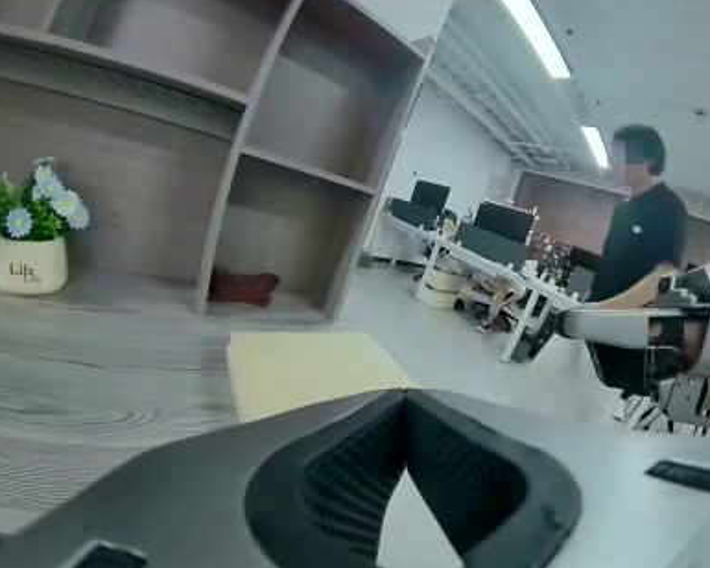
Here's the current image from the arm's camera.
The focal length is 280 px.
Is the point at (441, 305) more distant from the camera than 200 cm? Yes or no?
yes
Report the depth value at the point at (544, 272). Use cm. No need to be exact.
201 cm
Between the point at (449, 378) and the point at (589, 194), which is nearer the lens?
the point at (449, 378)
Find out if the point at (166, 281) is farther than 130 cm from the camera
Yes or no?
no
How far is the point at (441, 305) from the point at (390, 279)? Use cm. No need to be exact.
76 cm
